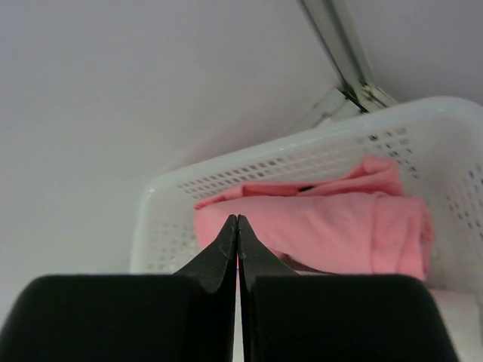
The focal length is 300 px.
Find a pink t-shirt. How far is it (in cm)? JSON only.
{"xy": [324, 236], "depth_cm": 25.2}
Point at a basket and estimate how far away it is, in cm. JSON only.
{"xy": [167, 226], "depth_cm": 37.4}
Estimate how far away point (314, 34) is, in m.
0.319
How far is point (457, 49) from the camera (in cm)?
19.9
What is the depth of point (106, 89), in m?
0.263
